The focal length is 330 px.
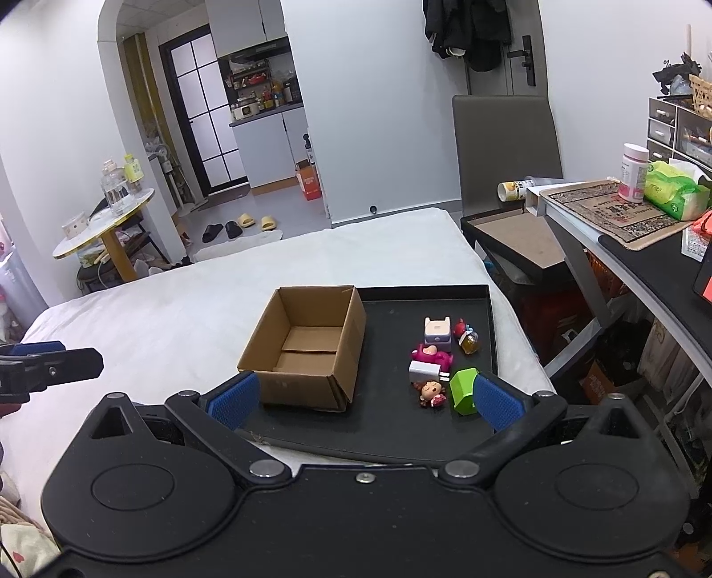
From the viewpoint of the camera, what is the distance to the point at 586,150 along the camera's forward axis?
81.3 cm

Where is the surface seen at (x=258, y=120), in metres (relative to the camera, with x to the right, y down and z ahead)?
(-0.959, -1.566, 2.602)

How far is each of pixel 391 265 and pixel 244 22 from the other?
2978 mm

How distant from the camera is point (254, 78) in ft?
8.83

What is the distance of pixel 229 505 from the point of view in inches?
1.74

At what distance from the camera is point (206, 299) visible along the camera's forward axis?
0.84 meters

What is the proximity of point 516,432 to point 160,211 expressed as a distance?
2385 millimetres

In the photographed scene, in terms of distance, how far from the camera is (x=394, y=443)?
0.44 metres

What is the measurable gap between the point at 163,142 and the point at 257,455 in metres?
3.95

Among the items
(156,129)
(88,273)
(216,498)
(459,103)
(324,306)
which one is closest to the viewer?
(216,498)

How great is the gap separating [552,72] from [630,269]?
3.221ft

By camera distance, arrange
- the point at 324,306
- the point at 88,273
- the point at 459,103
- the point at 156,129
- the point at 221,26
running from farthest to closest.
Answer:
the point at 156,129, the point at 221,26, the point at 88,273, the point at 459,103, the point at 324,306

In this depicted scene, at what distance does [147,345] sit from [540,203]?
923 mm

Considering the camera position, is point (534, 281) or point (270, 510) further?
point (534, 281)

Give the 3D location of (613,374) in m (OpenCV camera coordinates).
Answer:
(0.625, 0.203, 0.646)

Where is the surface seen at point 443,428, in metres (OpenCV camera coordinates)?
(0.113, 0.192, 0.439)

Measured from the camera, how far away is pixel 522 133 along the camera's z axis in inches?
36.88

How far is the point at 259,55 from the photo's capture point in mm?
2478

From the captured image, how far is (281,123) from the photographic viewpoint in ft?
8.68

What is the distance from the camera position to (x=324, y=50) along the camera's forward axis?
140.9cm

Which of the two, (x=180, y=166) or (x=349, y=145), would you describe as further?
(x=180, y=166)

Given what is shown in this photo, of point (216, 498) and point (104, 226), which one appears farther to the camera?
point (104, 226)

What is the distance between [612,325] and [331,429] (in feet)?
2.42
